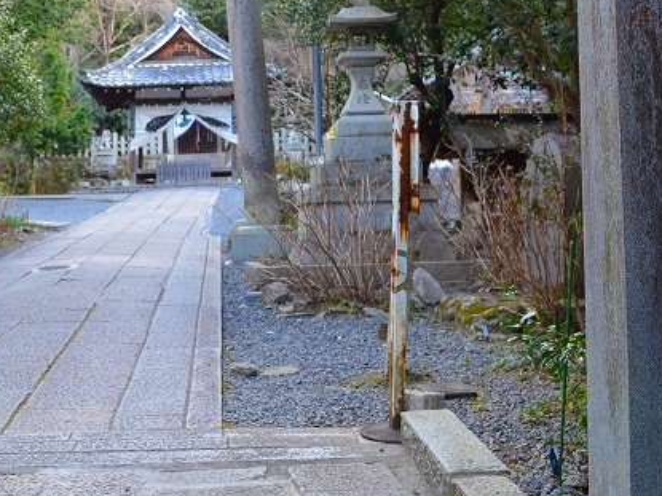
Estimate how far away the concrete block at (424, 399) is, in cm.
456.6
